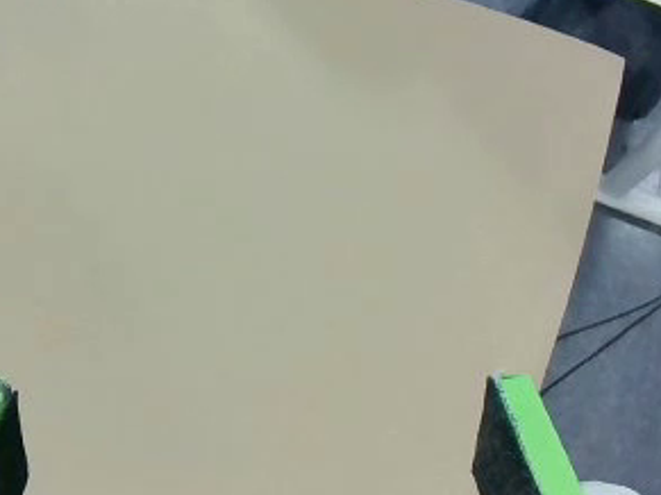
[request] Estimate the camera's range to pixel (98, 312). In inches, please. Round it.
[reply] 28 inches
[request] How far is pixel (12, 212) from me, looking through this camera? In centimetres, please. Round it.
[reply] 72 centimetres
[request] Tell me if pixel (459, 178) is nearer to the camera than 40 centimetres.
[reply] No
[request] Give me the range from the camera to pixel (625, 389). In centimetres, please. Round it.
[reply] 158 centimetres
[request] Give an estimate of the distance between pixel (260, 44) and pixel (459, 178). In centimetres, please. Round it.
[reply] 22 centimetres
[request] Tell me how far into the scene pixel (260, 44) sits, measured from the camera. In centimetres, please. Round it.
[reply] 76 centimetres
